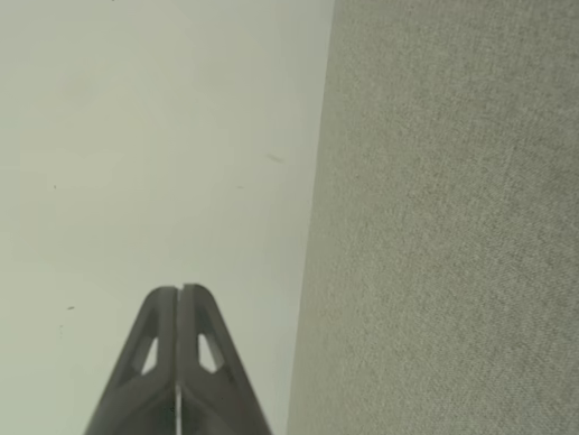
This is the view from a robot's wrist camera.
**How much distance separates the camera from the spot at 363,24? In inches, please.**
13.4

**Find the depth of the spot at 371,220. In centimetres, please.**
31.5

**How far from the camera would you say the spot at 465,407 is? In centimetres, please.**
22.4

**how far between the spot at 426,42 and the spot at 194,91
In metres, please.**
0.314

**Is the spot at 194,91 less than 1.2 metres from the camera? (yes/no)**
Yes

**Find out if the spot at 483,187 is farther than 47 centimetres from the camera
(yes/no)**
No

